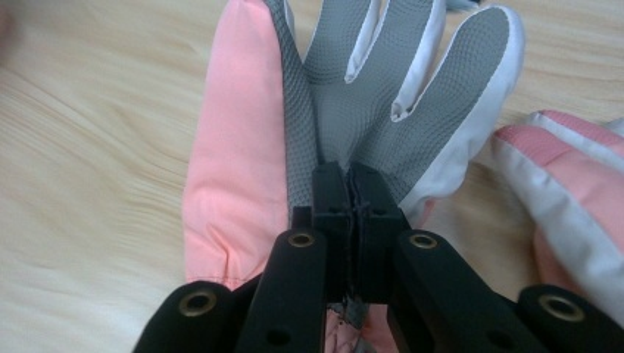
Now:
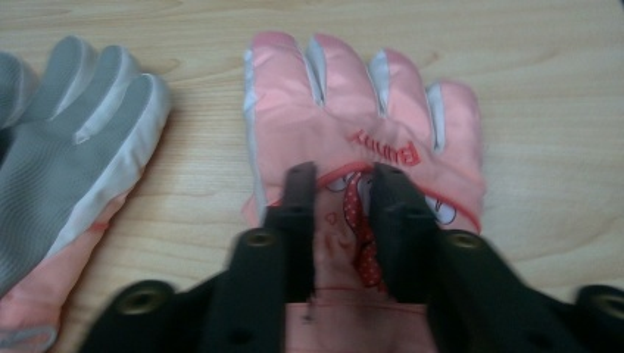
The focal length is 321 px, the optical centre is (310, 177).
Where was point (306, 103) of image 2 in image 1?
out of view
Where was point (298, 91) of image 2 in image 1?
out of view
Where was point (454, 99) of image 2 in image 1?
out of view
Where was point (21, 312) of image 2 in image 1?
out of view
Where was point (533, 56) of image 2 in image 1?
out of view
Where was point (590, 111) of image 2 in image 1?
out of view
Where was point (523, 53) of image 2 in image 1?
out of view
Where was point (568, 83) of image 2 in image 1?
out of view
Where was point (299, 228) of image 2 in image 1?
on the gripper
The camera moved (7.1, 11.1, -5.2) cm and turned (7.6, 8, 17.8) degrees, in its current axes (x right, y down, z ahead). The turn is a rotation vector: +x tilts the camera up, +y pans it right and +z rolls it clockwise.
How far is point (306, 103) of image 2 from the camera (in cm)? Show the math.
In image 1: out of view, so can't triangulate
Depth by eye: about 13.8 cm
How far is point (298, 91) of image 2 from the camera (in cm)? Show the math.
In image 1: out of view, so can't triangulate
Depth by eye: about 14.1 cm
